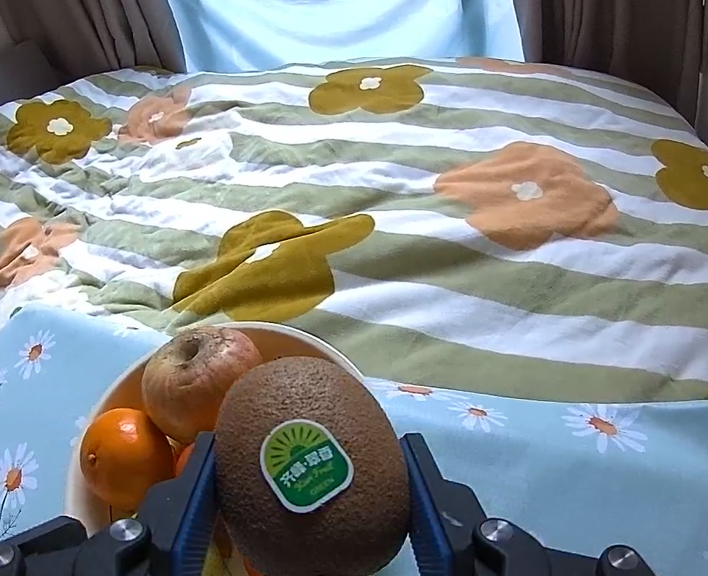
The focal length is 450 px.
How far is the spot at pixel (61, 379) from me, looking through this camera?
31.3cm.

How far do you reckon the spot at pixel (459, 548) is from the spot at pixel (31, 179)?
121.8cm.

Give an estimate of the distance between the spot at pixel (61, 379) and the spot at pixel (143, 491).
17.8cm.

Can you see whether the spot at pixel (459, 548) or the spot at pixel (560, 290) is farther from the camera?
The spot at pixel (560, 290).

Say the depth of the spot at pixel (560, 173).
65.0cm.

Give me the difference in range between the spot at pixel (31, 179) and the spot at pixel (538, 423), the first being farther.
64.5cm.

